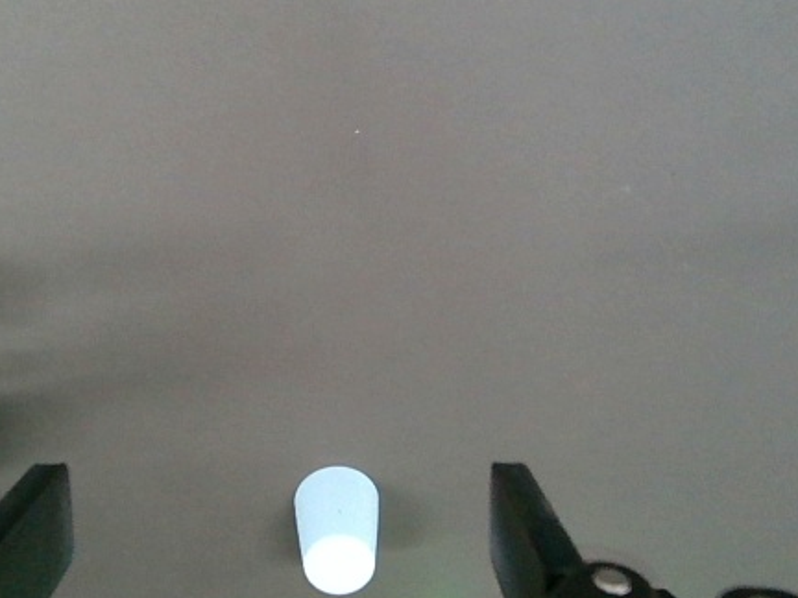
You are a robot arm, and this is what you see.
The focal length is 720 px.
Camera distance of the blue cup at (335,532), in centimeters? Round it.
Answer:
55 centimeters
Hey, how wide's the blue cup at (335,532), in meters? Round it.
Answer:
0.07 meters
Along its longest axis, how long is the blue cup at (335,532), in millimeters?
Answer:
107 millimeters
